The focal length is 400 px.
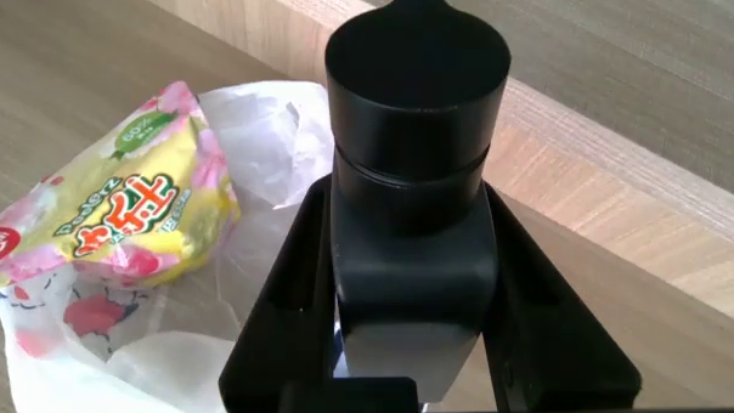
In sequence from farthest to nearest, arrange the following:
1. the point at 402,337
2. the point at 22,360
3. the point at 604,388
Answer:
1. the point at 22,360
2. the point at 402,337
3. the point at 604,388

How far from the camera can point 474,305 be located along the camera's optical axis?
0.085m

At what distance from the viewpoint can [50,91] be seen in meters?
0.400

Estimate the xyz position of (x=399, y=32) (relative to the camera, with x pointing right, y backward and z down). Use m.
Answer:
(0.006, -0.070, -0.031)

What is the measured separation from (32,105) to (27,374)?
281 millimetres

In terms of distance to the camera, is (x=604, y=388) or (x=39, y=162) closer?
(x=604, y=388)

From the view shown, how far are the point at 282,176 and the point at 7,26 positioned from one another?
1.205 feet

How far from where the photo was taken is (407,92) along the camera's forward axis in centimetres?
6.1

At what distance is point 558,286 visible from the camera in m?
0.084

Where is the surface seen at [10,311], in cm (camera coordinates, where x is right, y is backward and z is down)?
(-23.3, -25.4, 6.9)

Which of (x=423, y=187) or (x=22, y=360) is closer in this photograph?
(x=423, y=187)

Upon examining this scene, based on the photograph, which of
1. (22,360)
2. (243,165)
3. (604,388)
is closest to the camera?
(604,388)

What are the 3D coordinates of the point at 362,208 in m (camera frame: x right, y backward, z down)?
(-0.001, -0.081, 0.000)

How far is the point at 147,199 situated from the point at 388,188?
25.1cm

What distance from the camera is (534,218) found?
35.7 centimetres

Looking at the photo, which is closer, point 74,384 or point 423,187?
point 423,187

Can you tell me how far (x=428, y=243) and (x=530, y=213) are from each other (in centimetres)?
30.8

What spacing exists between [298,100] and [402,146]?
33.7 centimetres

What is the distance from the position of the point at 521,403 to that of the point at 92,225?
0.928 ft

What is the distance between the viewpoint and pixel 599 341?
73 millimetres

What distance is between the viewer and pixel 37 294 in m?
0.279

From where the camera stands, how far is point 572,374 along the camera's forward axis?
0.222 feet

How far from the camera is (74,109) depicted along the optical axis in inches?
15.64
